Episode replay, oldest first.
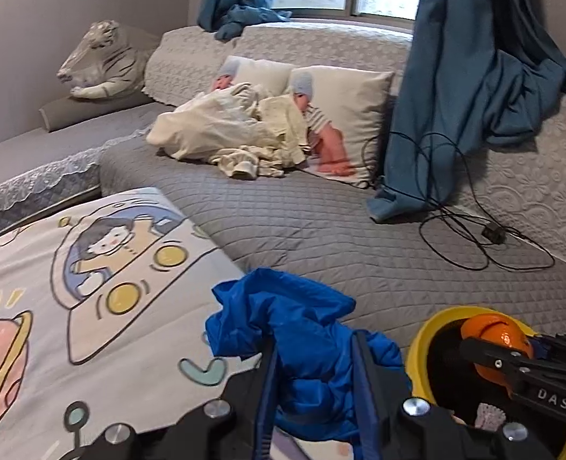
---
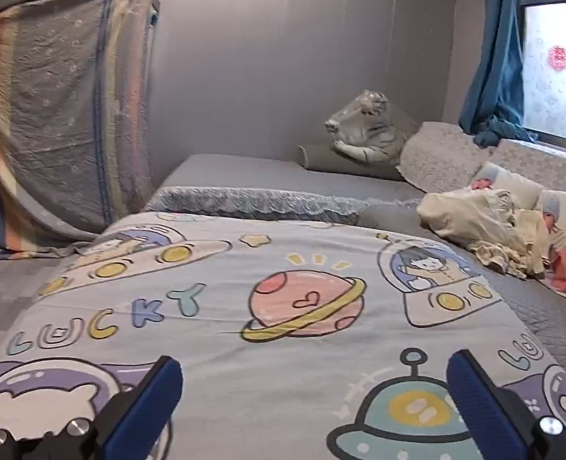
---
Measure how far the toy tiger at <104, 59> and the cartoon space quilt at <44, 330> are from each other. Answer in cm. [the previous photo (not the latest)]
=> ~196.5 cm
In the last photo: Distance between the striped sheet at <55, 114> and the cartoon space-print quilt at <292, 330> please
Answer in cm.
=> ~194.9 cm
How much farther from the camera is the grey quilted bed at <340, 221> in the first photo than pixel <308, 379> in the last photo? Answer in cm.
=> 48.4 cm
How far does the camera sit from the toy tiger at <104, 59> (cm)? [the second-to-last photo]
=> ~163.3 cm
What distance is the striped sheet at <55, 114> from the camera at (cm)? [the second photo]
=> ~151.4 cm
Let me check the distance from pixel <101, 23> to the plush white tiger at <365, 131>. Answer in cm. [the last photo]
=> ~185.3 cm
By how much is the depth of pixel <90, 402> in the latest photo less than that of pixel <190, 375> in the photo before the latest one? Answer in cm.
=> 5.3 cm
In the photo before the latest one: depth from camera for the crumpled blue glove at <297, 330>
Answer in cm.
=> ~11.7 cm
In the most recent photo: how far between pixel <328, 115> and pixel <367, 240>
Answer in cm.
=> ~189.7 cm
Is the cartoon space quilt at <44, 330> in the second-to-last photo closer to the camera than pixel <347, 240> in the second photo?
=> Yes
